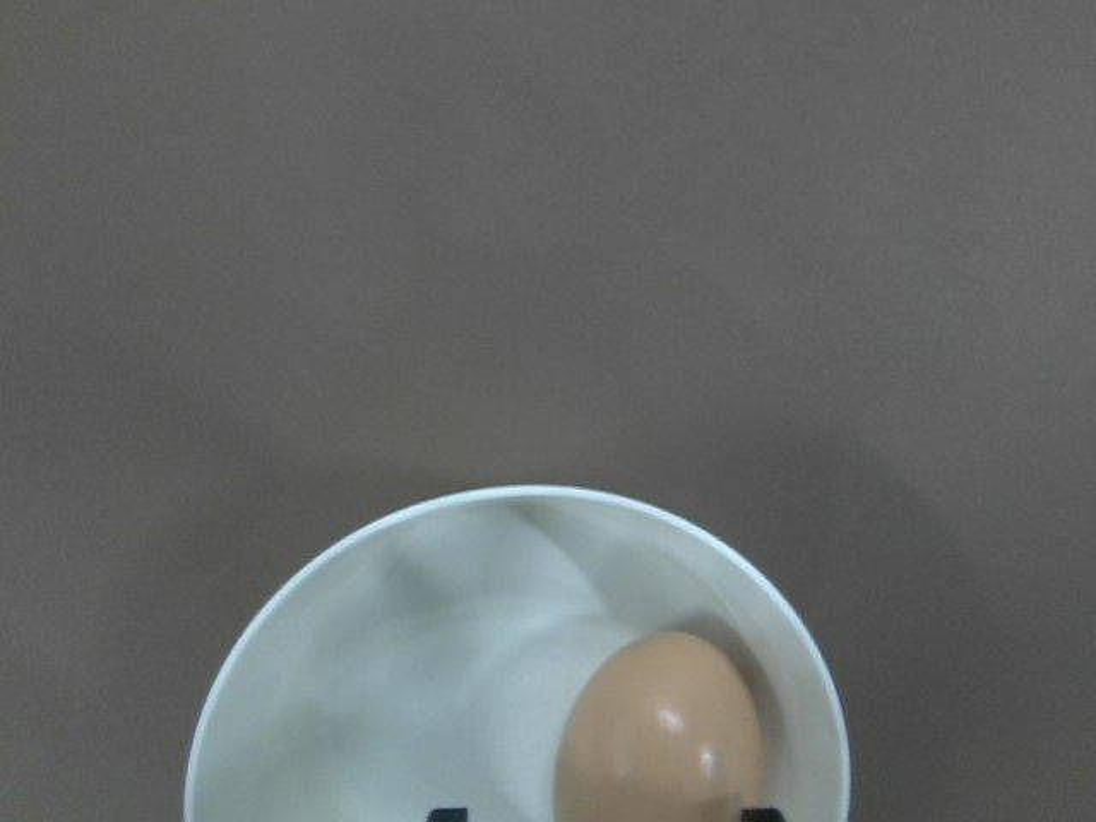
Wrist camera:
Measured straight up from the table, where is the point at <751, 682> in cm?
2.5 cm
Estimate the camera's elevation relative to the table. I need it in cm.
18.2 cm
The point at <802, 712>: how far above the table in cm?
3.6 cm
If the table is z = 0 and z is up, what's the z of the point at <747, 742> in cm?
3.5 cm
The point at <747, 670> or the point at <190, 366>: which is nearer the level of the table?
The point at <190, 366>
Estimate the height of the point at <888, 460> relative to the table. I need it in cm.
0.0 cm
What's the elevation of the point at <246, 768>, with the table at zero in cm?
2.9 cm
